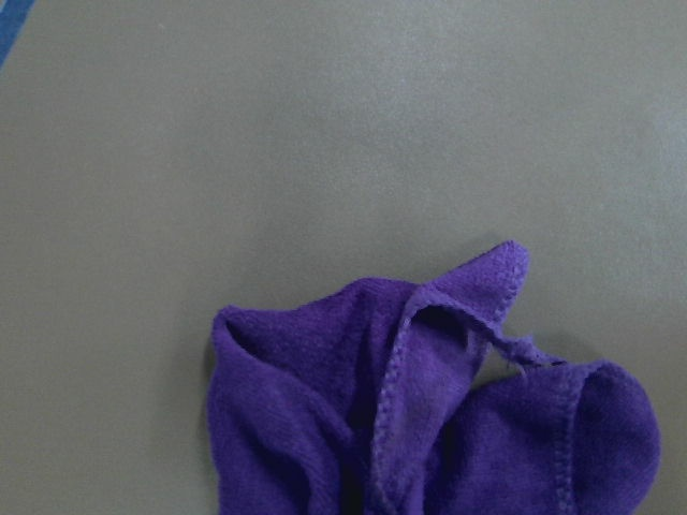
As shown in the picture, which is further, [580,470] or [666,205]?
[666,205]

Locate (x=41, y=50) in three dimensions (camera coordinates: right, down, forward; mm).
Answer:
(-111, -75, 182)

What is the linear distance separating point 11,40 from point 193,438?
15.8 cm

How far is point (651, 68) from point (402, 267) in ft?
0.460

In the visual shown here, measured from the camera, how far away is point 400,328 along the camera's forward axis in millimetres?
152

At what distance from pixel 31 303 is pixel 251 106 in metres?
0.102

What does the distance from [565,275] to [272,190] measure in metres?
0.115

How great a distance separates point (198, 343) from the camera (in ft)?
0.553

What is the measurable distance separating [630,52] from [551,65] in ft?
0.124

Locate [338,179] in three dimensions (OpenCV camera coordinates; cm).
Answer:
(-0.2, -2.8, 18.5)

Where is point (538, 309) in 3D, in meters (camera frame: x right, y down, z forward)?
(0.072, 0.020, 0.184)

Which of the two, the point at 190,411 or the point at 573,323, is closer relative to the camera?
the point at 190,411

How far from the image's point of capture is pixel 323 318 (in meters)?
0.159

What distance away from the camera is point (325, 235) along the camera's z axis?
18.1 centimetres

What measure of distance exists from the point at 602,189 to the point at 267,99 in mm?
136

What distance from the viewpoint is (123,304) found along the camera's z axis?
16.9cm

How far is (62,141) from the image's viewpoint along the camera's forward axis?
17.6 cm

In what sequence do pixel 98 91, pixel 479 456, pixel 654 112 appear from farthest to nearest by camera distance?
pixel 654 112 → pixel 98 91 → pixel 479 456

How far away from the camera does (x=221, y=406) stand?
0.153m

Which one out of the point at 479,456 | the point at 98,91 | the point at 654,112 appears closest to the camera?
the point at 479,456

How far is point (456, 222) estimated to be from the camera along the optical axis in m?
0.187

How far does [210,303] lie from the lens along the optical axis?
0.172 metres

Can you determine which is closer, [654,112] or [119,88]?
[119,88]
